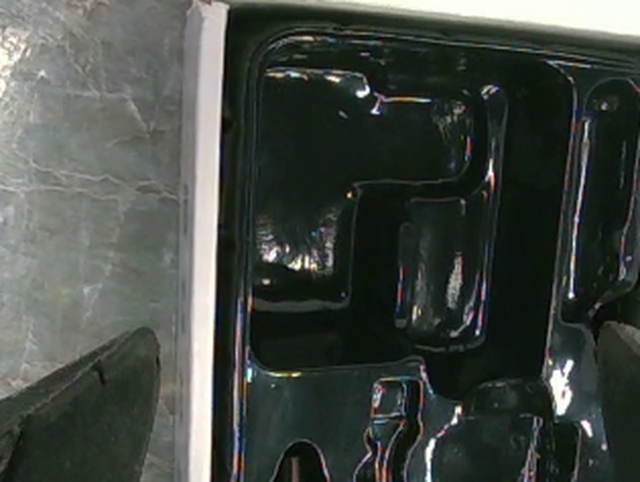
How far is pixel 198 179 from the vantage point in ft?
0.684

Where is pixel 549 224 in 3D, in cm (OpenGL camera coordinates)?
(7.6, 0.5, -25.7)

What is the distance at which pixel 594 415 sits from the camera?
10.73 inches

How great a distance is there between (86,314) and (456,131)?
13.8 centimetres

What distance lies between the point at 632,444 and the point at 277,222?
0.517 feet

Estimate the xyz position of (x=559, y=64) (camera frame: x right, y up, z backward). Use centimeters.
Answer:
(7.4, 5.5, -24.0)

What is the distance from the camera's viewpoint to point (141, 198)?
0.871ft

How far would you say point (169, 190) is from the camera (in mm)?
268

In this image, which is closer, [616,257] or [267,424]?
[267,424]

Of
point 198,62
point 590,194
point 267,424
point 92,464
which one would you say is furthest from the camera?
point 590,194

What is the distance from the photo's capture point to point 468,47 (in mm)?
237

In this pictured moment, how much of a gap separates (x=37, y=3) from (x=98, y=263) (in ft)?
0.270

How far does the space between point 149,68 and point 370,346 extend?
113mm

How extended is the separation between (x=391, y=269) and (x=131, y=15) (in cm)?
11.5

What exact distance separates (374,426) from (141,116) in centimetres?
12.3

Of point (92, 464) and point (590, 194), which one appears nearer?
point (92, 464)

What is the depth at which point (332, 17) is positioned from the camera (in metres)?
0.220

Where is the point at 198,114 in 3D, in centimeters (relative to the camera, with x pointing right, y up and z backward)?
(-3.1, 3.2, -20.6)

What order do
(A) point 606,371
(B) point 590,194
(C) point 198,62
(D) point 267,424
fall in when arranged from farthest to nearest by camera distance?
(B) point 590,194 → (D) point 267,424 → (C) point 198,62 → (A) point 606,371

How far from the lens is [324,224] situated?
265 mm

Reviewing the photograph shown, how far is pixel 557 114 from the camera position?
251 mm

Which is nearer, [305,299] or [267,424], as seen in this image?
[267,424]

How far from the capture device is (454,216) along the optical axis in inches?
10.63
